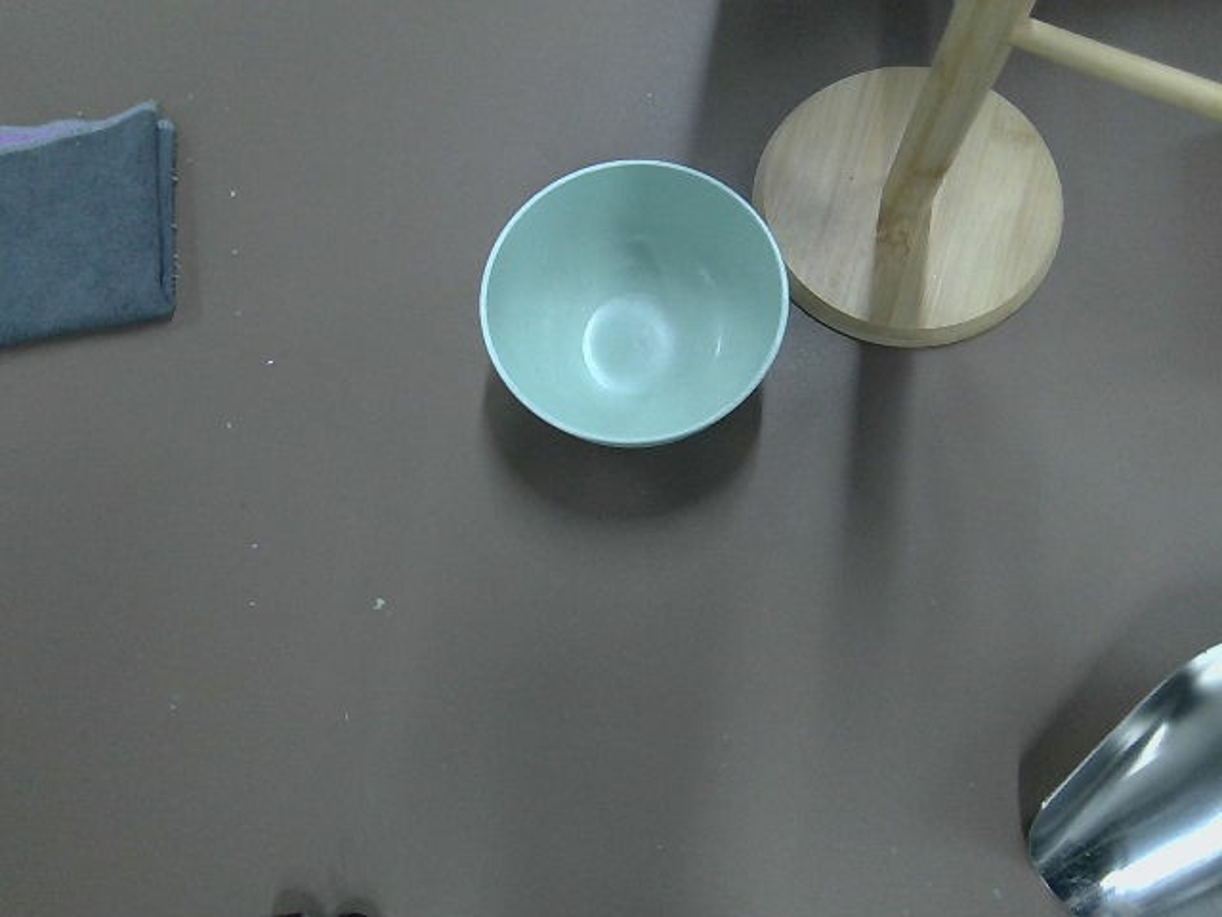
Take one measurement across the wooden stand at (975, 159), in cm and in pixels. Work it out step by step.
Real size ≈ 12.2 cm
Opposite edges: (891, 69), (1056, 245)
Apparent size = sqrt((1056 - 891)^2 + (245 - 69)^2) = 241 px
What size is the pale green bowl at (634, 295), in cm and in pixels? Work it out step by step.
Real size ≈ 13.2 cm
Opposite edges: (482, 302), (787, 302)
Apparent size = 787 - 482 = 305 px
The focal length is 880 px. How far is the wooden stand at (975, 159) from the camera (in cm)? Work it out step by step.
Depth = focal length * real size / apparent size = 880 * 12.2 / 241 = 44.5 cm
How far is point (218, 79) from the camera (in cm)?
49.2
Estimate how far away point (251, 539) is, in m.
0.423
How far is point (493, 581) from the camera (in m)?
0.410
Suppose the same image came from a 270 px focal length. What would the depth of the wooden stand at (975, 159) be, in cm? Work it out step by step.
Depth = focal length * real size / apparent size = 270 * 12.2 / 241 = 13.7 cm
